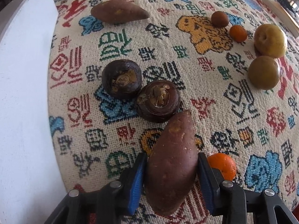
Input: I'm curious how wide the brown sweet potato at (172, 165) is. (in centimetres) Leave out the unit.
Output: 3.7
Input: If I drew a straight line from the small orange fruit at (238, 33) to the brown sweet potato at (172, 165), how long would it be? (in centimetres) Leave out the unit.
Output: 22.0
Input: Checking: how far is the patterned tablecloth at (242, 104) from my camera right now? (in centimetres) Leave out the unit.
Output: 16.6
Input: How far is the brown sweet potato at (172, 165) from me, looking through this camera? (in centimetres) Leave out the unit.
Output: 9.8
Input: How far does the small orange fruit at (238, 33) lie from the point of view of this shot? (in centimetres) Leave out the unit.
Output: 18.4
